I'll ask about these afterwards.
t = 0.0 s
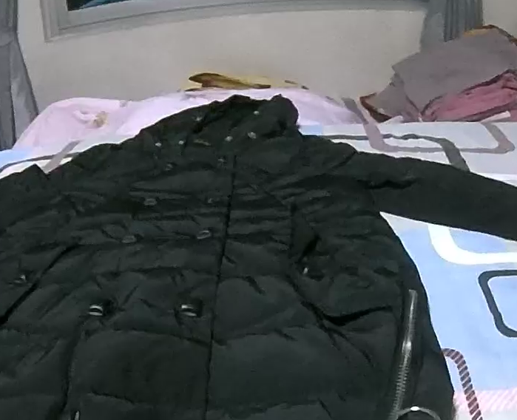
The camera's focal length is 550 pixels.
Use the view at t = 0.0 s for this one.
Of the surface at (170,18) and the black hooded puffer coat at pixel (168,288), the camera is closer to the black hooded puffer coat at pixel (168,288).
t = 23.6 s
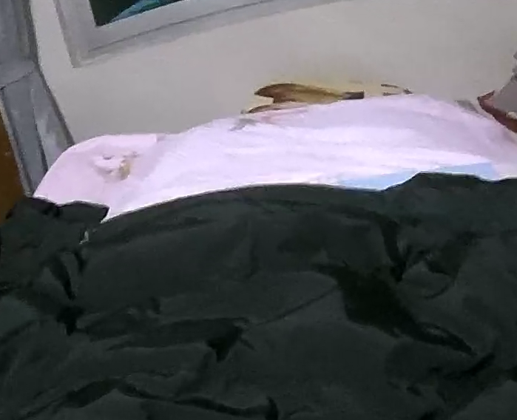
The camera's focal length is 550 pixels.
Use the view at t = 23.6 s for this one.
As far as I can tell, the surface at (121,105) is 1837 mm from the camera.
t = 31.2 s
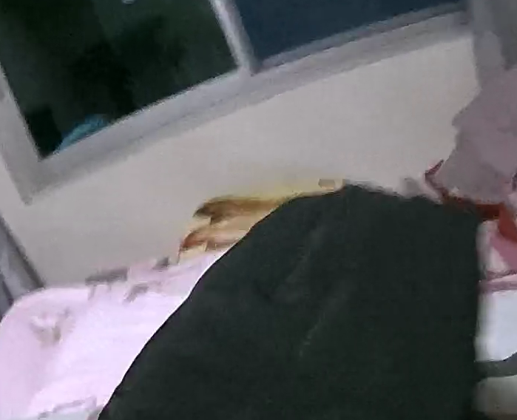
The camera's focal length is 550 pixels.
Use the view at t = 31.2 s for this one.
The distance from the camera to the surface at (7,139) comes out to 1776 mm.
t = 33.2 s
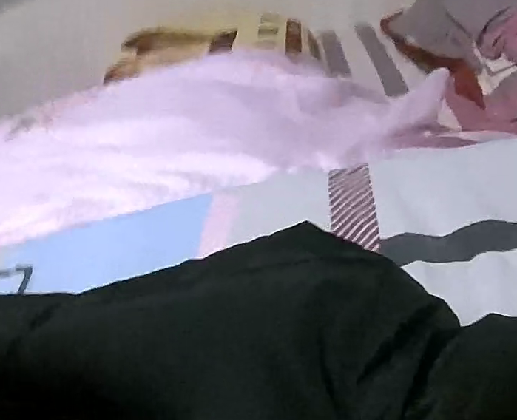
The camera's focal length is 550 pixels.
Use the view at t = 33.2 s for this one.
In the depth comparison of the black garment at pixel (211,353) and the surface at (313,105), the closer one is the black garment at pixel (211,353).
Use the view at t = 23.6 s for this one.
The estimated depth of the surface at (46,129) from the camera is 1769 mm.
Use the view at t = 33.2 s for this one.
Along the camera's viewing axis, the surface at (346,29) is 1433 mm out.
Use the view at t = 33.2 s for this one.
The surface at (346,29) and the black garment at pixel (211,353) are 1434 mm apart.
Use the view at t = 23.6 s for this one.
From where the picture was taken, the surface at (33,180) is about 1805 mm away.
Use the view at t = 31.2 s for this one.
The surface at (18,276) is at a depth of 1783 mm.
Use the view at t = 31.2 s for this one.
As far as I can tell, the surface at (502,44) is 1464 mm from the camera.
